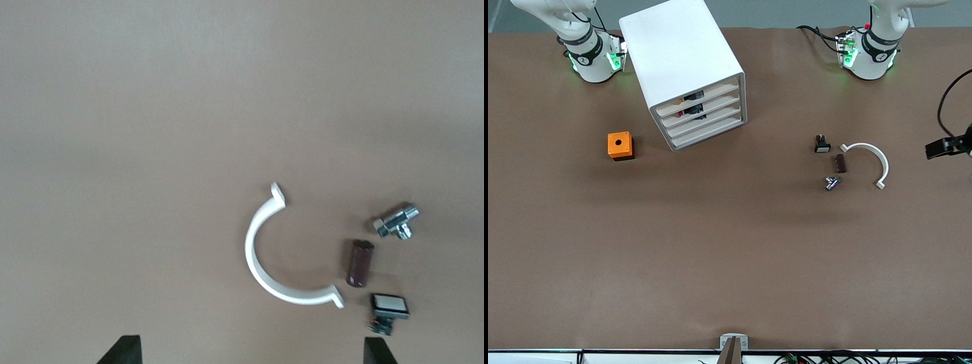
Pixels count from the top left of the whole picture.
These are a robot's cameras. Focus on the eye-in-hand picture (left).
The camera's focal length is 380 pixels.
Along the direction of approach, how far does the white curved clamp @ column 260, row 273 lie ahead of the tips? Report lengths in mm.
About 371 mm, forward only.
